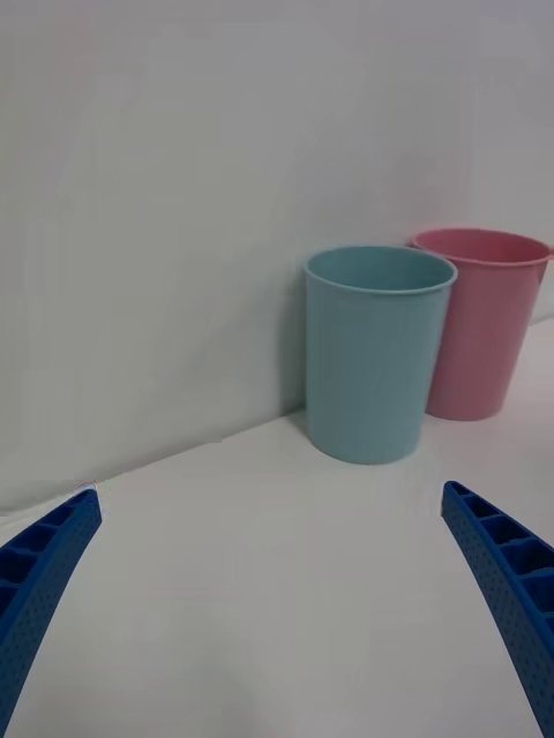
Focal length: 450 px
Prompt: Relative to the light blue bin at (374,334), where is the pink bin at (493,298) along the camera's left/right, up/down and forward/back axes? [centimeters] Use signs: + is right and down and forward.
Response: 15.4, -4.9, 6.6

Prompt: Is the light blue bin at (374,334) narrow enough to fit between gripper fingers opened all the way to 10 centimetres? Return a boolean.
Response: false

